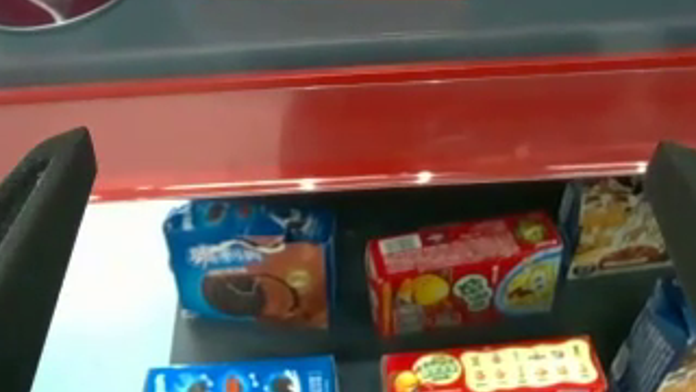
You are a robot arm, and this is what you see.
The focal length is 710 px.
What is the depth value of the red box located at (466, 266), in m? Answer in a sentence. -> The depth of the red box located at (466, 266) is 0.519 metres.
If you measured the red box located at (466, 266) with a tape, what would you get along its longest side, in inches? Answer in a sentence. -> The true length of the red box located at (466, 266), not its pixel size, is 5.6 inches.
